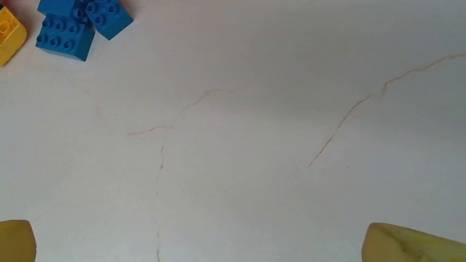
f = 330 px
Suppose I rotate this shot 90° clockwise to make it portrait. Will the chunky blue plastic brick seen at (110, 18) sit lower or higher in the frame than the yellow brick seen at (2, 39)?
Lower.
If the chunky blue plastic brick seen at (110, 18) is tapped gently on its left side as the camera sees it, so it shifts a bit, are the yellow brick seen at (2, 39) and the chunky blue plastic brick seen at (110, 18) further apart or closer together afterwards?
Further apart.
